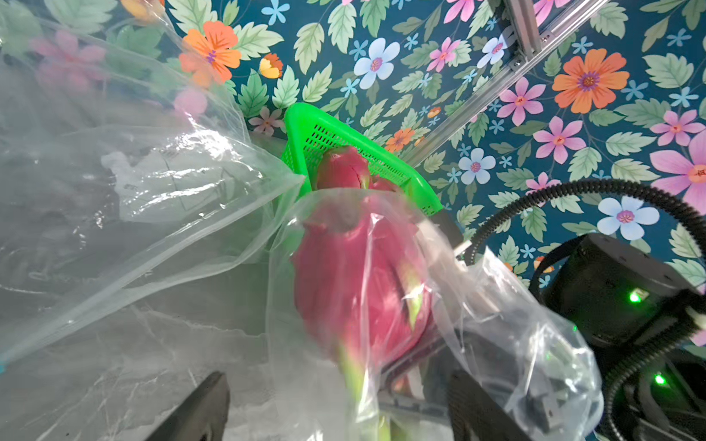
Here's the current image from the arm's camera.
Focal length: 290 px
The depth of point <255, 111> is 45.1 cm.
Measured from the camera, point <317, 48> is 41.7 cm away.
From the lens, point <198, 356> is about 24.0 cm away.
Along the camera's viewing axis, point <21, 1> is 23.9 cm out.
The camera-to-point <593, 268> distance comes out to 19.1 cm.
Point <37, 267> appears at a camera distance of 19.6 cm.
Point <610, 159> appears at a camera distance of 60.3 cm.
